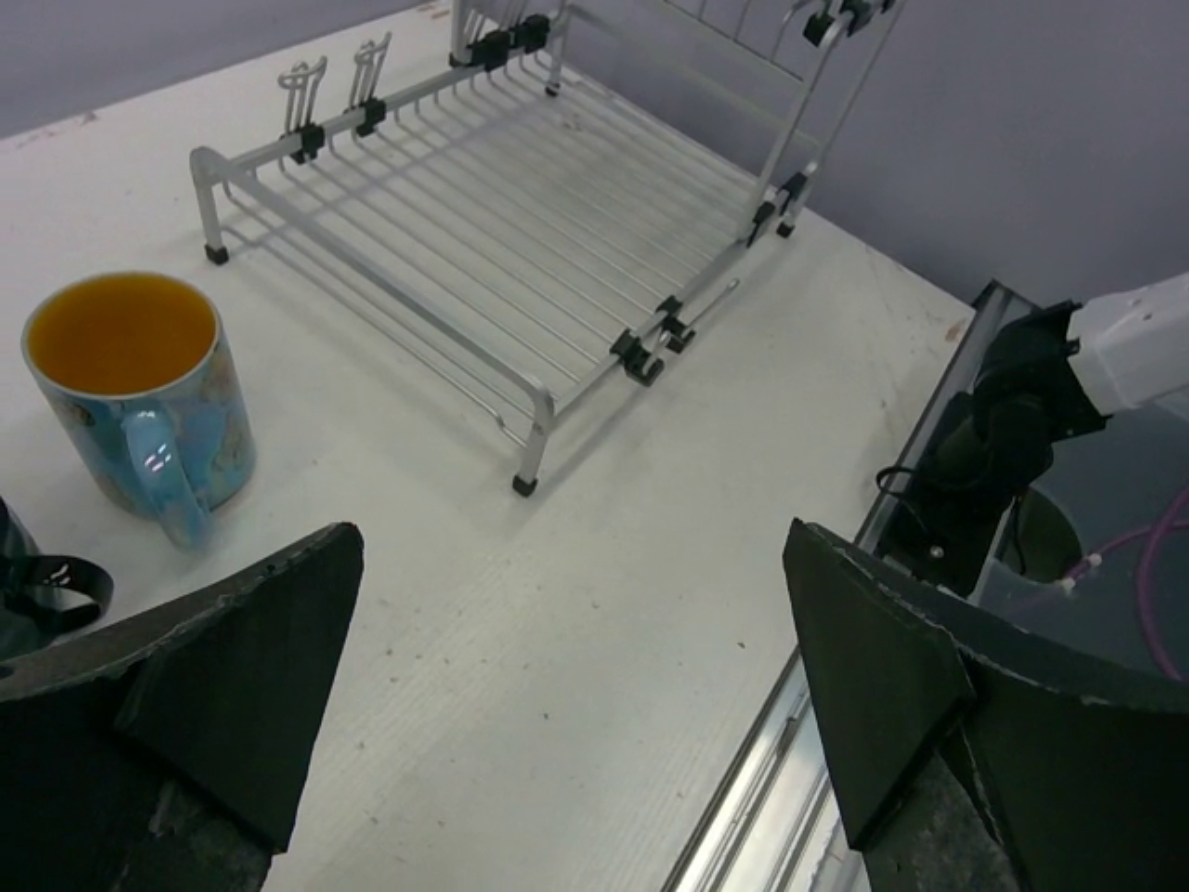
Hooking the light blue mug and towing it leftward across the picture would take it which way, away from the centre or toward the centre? away from the centre
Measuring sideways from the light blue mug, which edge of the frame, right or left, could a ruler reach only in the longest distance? right
